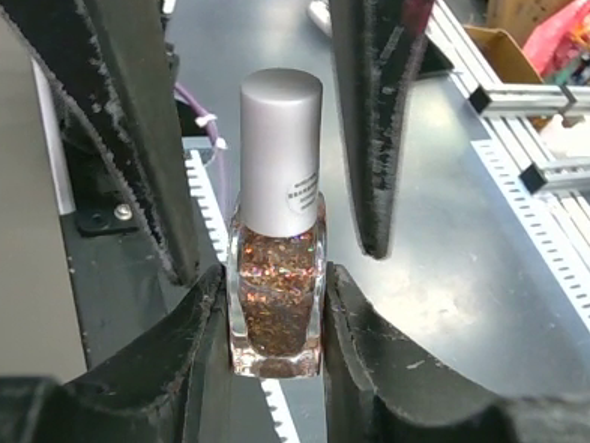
1. In millimeters, what is the displacement from the camera's optical center to the bottle? Use the axes x right, y down, z forward.
(1, 6, 116)
